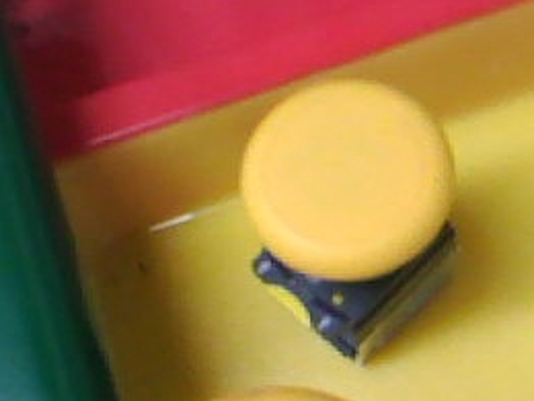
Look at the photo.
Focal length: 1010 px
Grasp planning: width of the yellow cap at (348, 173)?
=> 1.5 in.
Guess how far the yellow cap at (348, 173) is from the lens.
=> 7.1 in.
